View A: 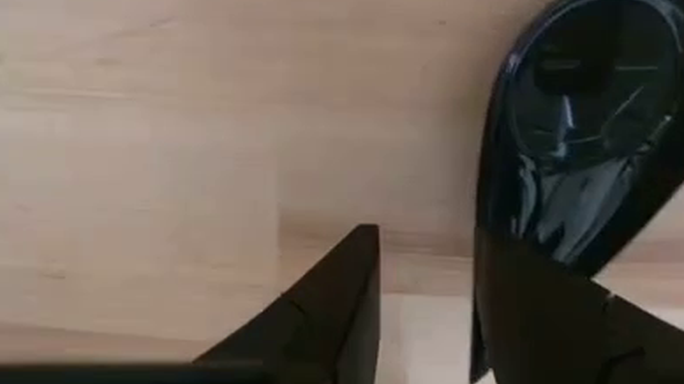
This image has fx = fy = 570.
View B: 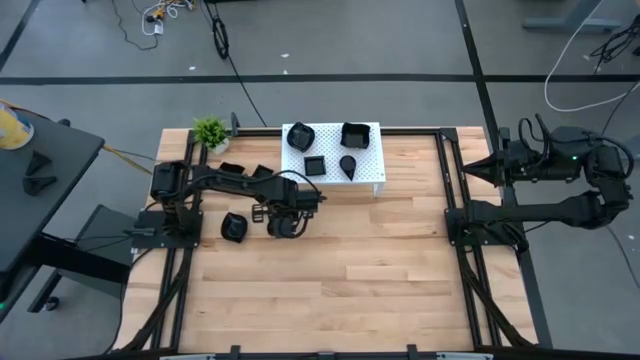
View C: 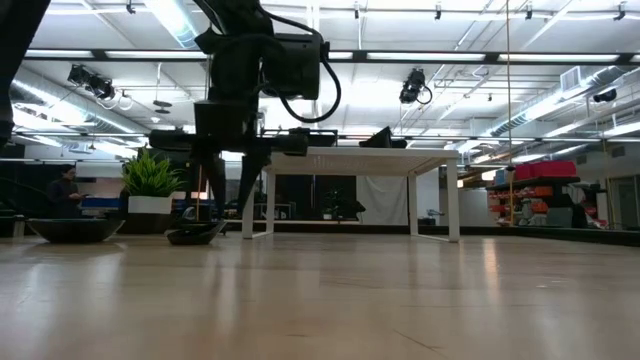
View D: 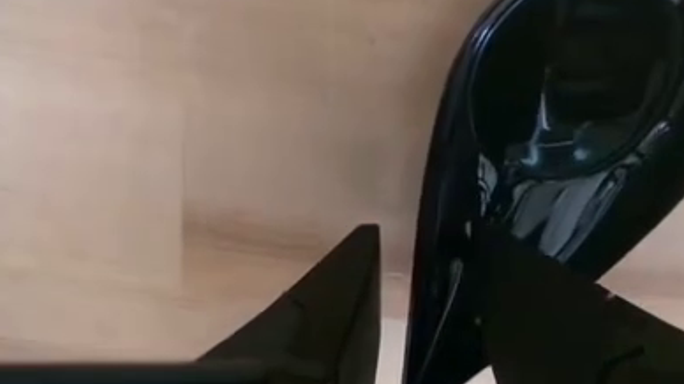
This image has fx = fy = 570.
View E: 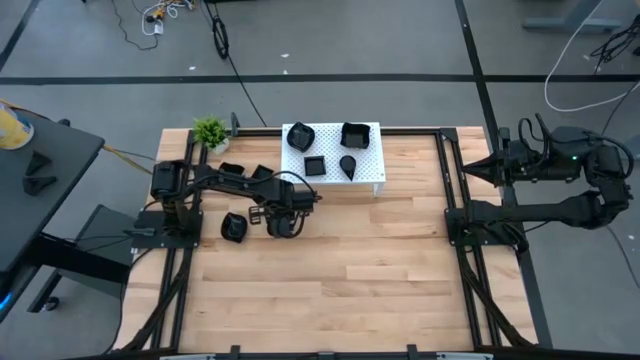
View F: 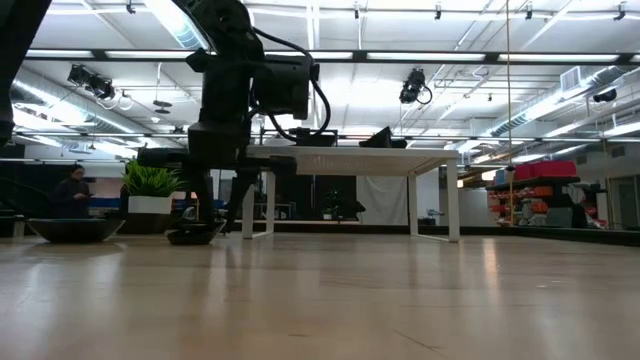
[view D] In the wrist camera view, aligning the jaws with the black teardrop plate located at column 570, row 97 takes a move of 2.2 centimeters to the right and 3.2 centimeters up.
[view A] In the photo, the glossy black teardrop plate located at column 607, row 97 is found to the right of the gripper.
